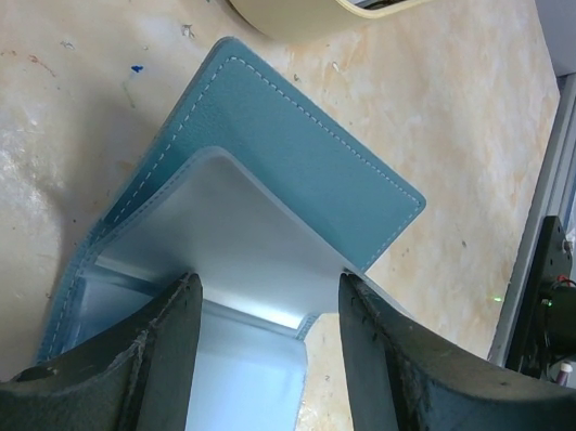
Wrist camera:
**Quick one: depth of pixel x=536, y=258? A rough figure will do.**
Around 41 centimetres.

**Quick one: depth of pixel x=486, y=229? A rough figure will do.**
Around 35 centimetres.

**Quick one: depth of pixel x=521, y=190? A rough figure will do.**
Around 41 centimetres.

